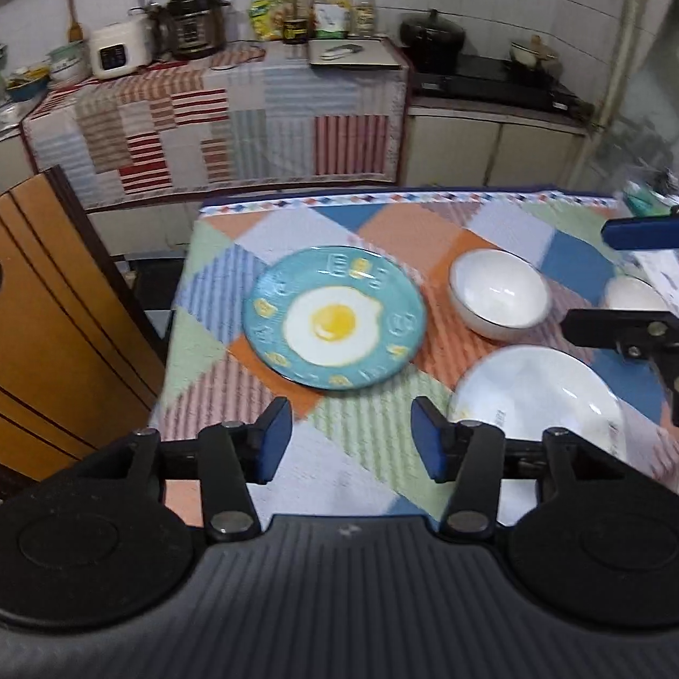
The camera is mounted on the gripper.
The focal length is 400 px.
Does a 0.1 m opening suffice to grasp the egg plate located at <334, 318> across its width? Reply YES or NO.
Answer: NO.
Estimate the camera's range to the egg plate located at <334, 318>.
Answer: The depth is 46.0 cm.
